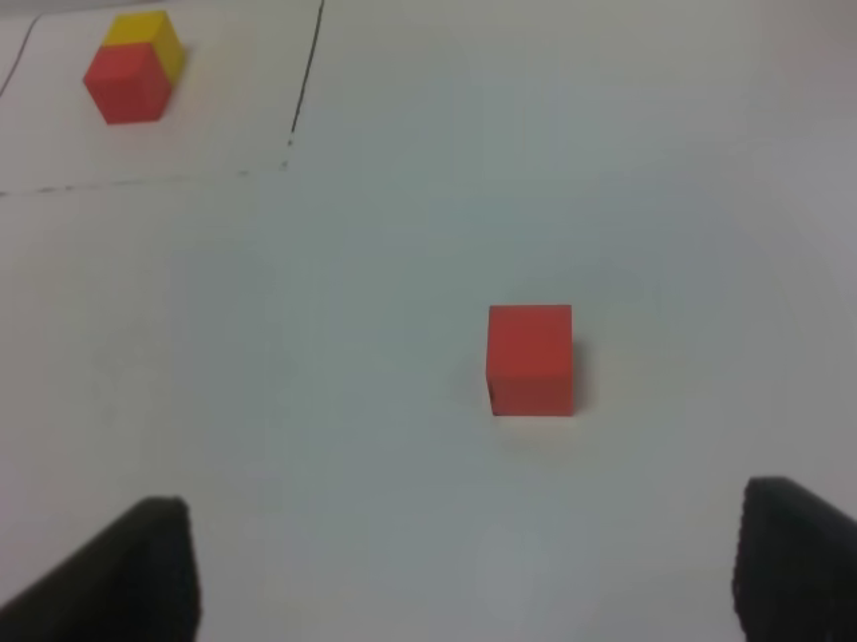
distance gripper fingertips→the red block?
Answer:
261 mm
